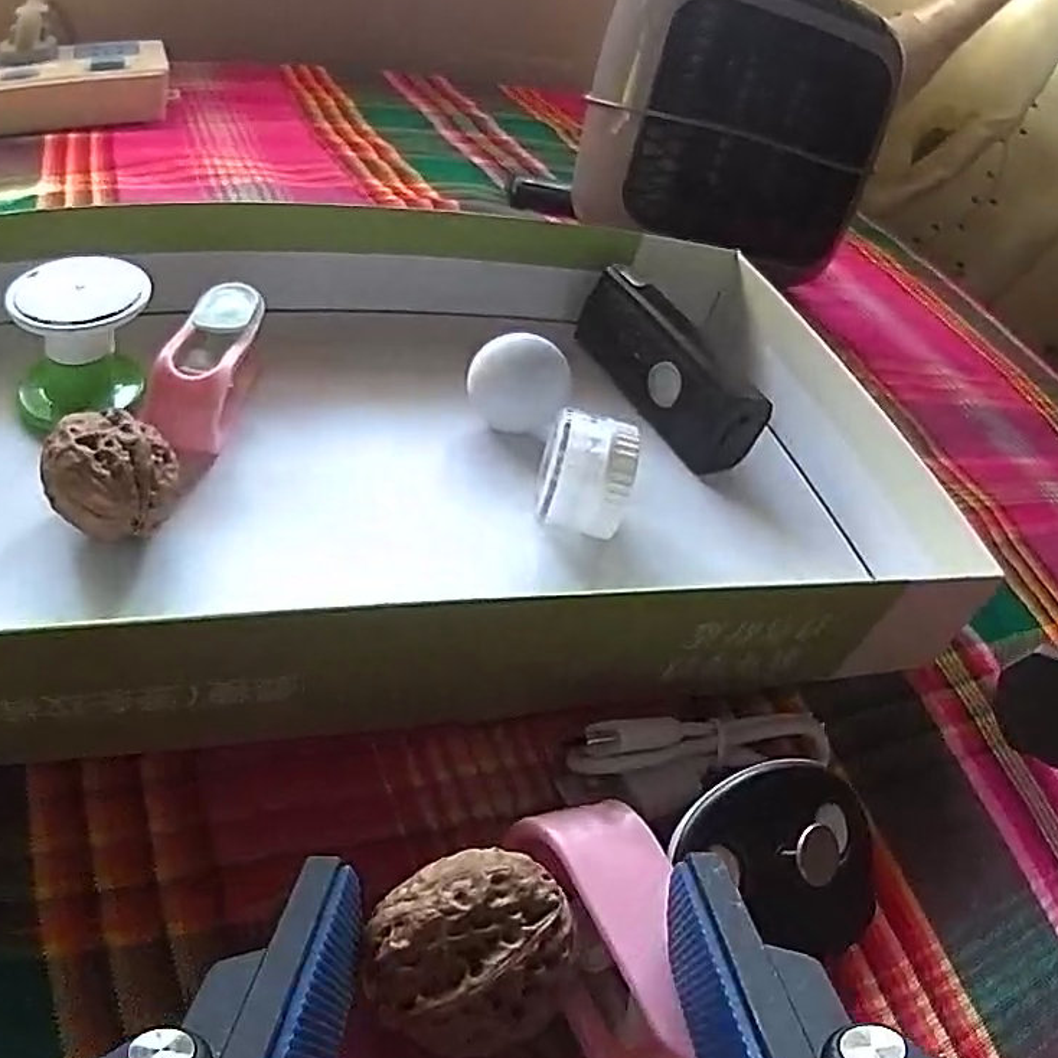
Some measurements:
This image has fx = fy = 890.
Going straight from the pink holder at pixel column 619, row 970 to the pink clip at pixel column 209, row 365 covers 15.5 centimetres.
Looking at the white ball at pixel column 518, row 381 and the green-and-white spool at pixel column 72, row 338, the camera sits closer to the green-and-white spool.
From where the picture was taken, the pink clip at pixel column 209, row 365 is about 18.8 centimetres away.
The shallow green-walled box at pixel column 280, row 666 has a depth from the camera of 13.4 centimetres.
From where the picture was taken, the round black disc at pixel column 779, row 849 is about 14.3 centimetres away.
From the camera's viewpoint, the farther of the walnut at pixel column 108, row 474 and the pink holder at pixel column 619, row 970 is the walnut.
